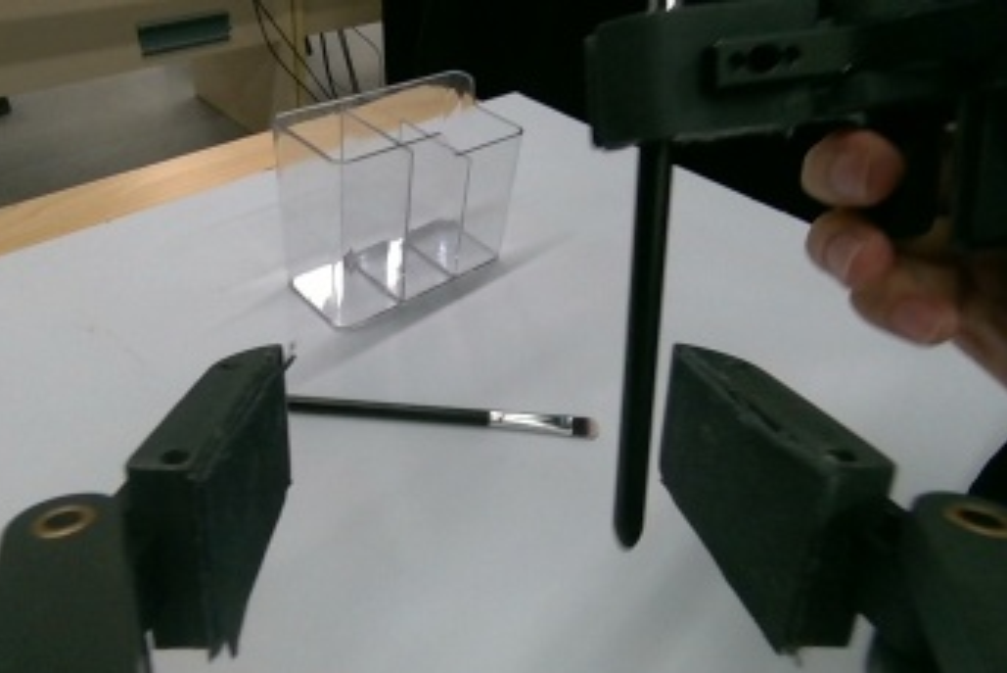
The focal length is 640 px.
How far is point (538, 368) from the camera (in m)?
0.339
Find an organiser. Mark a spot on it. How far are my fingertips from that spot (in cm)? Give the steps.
Where the fingertips would meet: pixel (466, 394), depth: about 11.4 cm
Organiser: pixel (394, 154), depth: about 29.9 cm
Ahead = object depth - fingertip depth = 29.9 - 11.4 = 18.5 cm
Right of the fingertips: about -1.8 cm
Down from the fingertips: about -10.0 cm
Distance = sqrt(ahead^2 + right^2 + down^2) = sqrt(18.5^2 + (-1.8)^2 + (-10.0)^2) = 21.1 cm
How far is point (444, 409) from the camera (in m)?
0.308
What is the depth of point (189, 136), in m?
1.826
